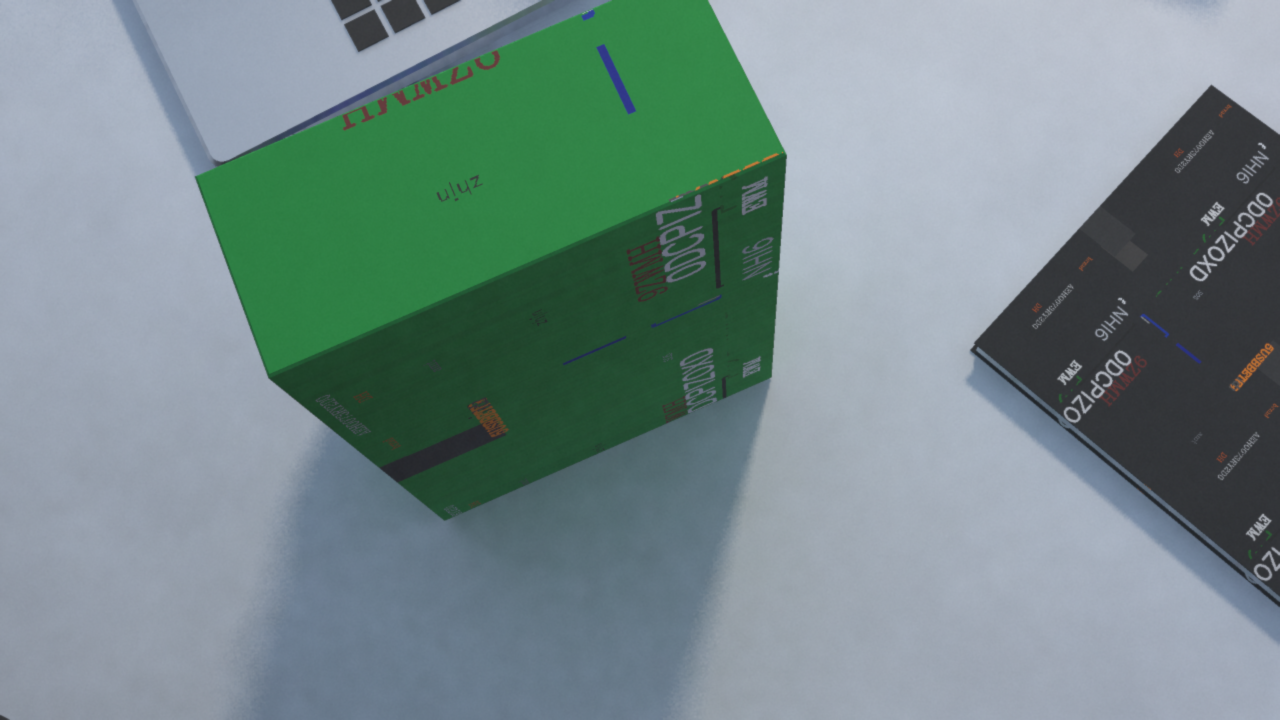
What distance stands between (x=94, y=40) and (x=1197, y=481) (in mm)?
540

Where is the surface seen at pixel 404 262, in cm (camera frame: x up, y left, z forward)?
(2.7, 6.4, 38.5)

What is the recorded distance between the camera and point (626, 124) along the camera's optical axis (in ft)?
1.284

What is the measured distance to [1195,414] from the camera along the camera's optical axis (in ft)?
1.904

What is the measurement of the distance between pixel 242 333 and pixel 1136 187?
398 mm

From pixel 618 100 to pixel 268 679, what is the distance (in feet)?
1.052

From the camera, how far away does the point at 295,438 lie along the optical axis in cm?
61.7

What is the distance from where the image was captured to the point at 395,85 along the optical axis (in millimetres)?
653

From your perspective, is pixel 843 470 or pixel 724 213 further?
pixel 843 470

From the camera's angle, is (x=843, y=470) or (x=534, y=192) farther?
(x=843, y=470)

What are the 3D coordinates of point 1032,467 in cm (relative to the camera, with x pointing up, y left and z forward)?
(-4.5, -16.4, 59.1)

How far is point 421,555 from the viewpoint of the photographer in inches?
23.58

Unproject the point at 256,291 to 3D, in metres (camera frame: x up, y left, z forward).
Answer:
(0.019, 0.105, 0.385)

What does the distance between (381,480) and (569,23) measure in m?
0.271

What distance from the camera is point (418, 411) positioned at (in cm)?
45.6

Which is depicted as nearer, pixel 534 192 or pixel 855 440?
pixel 534 192

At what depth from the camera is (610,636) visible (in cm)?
58.4

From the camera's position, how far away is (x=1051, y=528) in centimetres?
58.3

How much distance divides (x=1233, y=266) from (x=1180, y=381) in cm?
5.7

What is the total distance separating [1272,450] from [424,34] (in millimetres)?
411

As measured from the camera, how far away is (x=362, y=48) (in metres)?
0.653
